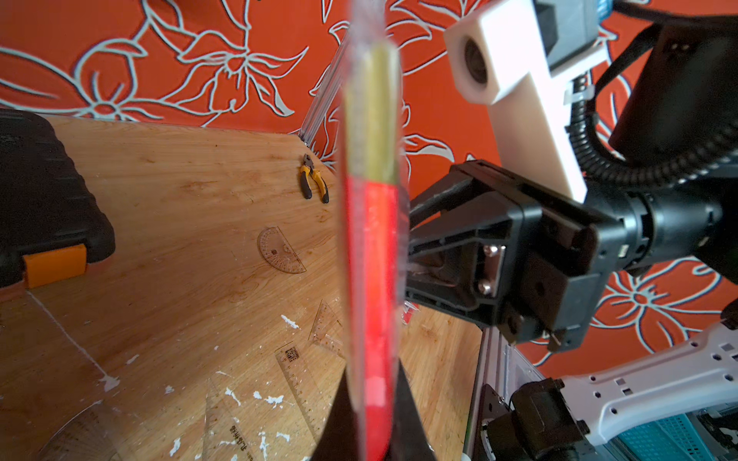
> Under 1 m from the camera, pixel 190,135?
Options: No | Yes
Yes
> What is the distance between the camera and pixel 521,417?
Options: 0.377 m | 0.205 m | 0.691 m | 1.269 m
0.377 m
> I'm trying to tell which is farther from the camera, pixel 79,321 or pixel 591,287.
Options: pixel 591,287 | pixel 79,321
pixel 79,321
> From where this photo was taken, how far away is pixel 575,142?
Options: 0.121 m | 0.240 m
0.121 m
